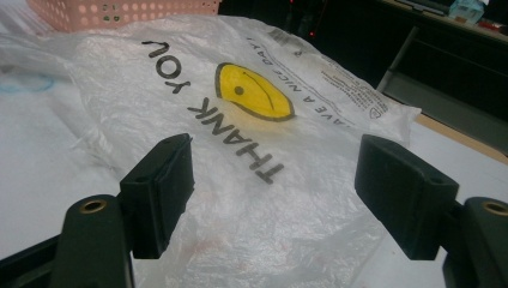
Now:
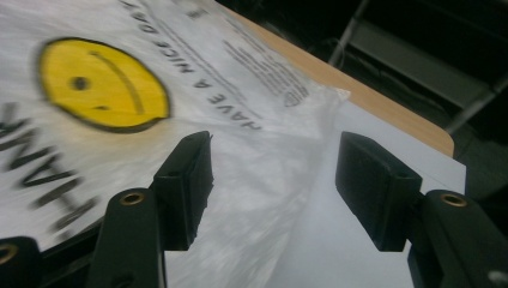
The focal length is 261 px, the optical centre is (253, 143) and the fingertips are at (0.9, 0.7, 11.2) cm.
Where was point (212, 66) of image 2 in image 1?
[313, 88]
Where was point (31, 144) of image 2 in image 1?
[223, 122]
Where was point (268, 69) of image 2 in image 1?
[357, 90]
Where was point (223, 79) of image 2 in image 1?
[322, 97]
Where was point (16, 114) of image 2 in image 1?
[210, 104]
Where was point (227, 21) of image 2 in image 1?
[322, 58]
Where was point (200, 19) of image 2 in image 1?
[302, 57]
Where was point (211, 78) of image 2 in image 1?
[314, 95]
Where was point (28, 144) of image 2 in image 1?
[221, 121]
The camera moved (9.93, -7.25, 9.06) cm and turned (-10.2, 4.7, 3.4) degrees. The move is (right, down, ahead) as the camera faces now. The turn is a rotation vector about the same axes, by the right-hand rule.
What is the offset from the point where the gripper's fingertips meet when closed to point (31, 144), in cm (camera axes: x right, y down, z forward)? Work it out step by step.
Same point in image 1: (223, 122)
Lens distortion: small
With the camera's turn undone = (223, 122) rotated by (10.2, -4.7, -3.4) degrees = (197, 76)
Parallax in x = 197 − 31 = 166 px
Pixels from centre = 197 − 253 = -56 px
Depth = (focal length × move right − pixels from centre × move ahead) ÷ parallax = (261 × 9.93 − (-56) × 9.06) ÷ 166 = (2591.73 − (-507.36)) ÷ 166 = 3099.09 ÷ 166 = 18.7 cm
Right of the camera ≈ -16.1 cm
Down from the camera ≈ 0.1 cm
Offset = (right, down, depth) − fingertips = (-16.1, 0.1, 18.7) − (0.9, 0.7, 11.2) = (-17.0, -0.6, 7.5) cm
Between the fingers? no
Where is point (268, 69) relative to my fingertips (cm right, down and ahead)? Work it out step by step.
Same point in image 1: (357, 90)
Lens distortion: small
With the camera's turn undone = (357, 90) rotated by (10.2, -4.7, -3.4) degrees = (333, 36)
Parallax in x = 333 − 268 = 65 px
Pixels from centre = 333 − 253 = 80 px
Depth = (focal length × move right − pixels from centre × move ahead) ÷ parallax = (261 × 9.93 − 80 × 9.06) ÷ 65 = (2591.73 − 724.8) ÷ 65 = 1866.93 ÷ 65 = 28.7 cm
Right of the camera = (x − centre x) × depth ÷ focal length = (268 − 253) × 28.7 ÷ 261 = 1.6 cm
Down from the camera = (y − centre y) × depth ÷ focal length = (69 − 143) × 28.7 ÷ 261 = -8.1 cm
Offset = (right, down, depth) − fingertips = (1.6, -8.1, 28.7) − (0.9, 0.7, 11.2) = (0.7, -8.8, 17.5) cm
Between the fingers? no
